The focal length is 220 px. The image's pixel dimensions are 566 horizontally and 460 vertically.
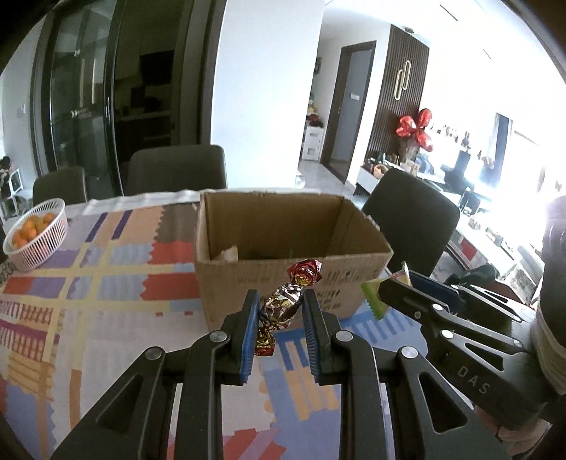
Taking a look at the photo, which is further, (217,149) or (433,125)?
(433,125)

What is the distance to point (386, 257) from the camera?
241mm

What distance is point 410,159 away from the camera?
227.5 cm

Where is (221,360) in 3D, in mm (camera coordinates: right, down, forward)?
(-22, 44, 68)

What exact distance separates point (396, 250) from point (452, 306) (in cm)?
69.0

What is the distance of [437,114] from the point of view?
198.4 centimetres

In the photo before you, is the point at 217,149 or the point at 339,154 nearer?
the point at 217,149

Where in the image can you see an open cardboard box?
(283,268)

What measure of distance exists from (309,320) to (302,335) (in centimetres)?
24.0

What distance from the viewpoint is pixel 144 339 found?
0.820 feet

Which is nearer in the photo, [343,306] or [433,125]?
[343,306]

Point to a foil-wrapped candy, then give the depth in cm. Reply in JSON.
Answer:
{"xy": [283, 308], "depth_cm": 10.6}

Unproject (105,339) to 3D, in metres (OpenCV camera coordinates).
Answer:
(-0.270, 0.153, 0.227)

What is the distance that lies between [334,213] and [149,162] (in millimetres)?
661

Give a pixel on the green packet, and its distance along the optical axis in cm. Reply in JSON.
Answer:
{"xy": [376, 297], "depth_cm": 14.5}

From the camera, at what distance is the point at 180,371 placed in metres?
0.062

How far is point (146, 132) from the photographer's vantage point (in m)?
2.472

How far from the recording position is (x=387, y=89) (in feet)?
5.878

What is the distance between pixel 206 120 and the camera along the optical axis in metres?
1.110

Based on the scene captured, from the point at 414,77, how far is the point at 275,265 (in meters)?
2.949
